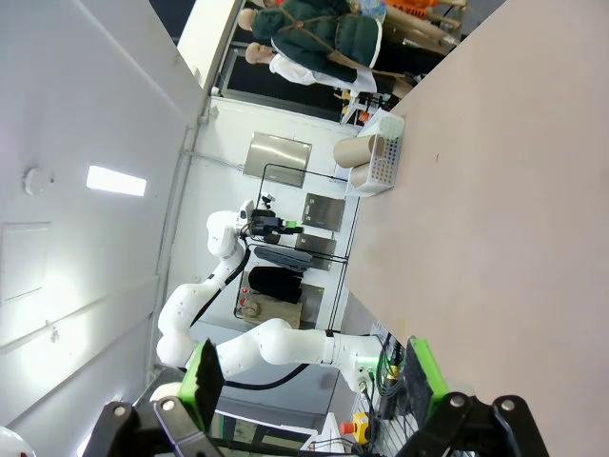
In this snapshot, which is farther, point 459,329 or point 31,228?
point 31,228

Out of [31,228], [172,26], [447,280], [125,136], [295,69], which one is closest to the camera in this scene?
[447,280]

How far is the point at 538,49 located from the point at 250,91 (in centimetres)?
440.9

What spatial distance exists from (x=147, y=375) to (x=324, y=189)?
338.9cm

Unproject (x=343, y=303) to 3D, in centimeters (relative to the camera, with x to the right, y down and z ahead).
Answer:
(46.3, 76.6, 431.3)

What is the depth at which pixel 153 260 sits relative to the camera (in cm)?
394.6

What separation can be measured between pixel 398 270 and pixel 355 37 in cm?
161.6

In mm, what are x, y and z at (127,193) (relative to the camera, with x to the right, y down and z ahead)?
(-1626, -439, 2825)

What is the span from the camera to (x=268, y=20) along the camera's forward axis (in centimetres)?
172.2

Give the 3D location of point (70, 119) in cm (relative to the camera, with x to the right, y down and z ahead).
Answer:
(-145.9, -75.9, 169.6)

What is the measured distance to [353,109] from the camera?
9.947 feet

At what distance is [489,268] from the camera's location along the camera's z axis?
0.39 meters

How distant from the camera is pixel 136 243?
332.7 centimetres

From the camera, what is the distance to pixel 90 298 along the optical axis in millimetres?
2528

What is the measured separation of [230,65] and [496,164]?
4.58 meters

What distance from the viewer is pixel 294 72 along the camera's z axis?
2.19 m

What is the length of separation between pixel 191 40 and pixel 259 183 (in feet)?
6.93

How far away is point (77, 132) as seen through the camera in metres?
1.82

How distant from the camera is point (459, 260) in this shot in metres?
0.47

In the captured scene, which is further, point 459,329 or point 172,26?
point 172,26

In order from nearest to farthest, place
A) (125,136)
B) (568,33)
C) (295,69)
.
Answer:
(568,33) < (295,69) < (125,136)

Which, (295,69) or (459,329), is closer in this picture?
(459,329)

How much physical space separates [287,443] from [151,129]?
2.95 metres
